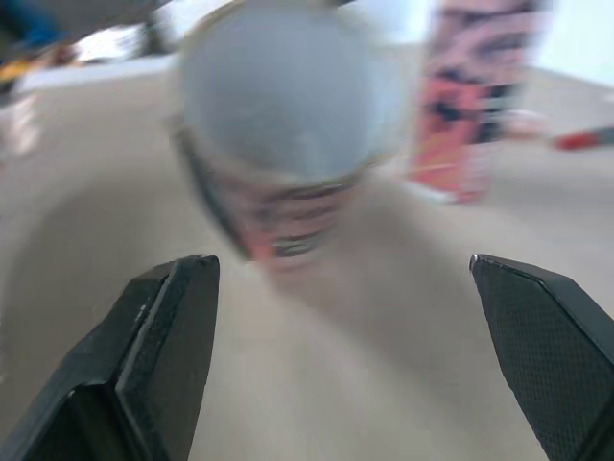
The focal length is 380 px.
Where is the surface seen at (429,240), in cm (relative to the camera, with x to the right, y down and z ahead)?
(7.6, 0.6, 23.6)

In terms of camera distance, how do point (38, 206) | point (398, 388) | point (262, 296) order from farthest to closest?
point (38, 206) → point (262, 296) → point (398, 388)

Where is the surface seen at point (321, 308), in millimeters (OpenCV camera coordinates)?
(7, 39, 192)

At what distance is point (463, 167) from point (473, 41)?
3.35 inches

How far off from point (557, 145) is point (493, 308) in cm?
32.0

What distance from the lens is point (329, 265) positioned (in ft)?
0.705

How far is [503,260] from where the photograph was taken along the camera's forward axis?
0.092 m

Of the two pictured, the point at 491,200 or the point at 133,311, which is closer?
the point at 133,311

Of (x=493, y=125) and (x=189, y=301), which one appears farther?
(x=493, y=125)

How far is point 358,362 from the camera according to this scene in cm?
16.9

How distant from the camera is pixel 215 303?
96mm

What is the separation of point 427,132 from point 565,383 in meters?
0.229

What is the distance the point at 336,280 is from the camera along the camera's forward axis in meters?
0.206

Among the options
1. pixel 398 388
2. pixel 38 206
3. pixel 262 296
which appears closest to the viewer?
pixel 398 388

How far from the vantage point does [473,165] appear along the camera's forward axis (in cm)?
26.7

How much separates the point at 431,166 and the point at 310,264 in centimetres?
13.0

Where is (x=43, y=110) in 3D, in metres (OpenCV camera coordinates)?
(-0.262, -0.120, 0.370)

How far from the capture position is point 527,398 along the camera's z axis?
0.078 meters

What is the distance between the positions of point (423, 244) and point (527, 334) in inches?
6.25

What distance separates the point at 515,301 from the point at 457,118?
0.194 m

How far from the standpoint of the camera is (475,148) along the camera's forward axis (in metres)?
0.256

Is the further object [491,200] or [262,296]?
[491,200]

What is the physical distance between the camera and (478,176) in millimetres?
274
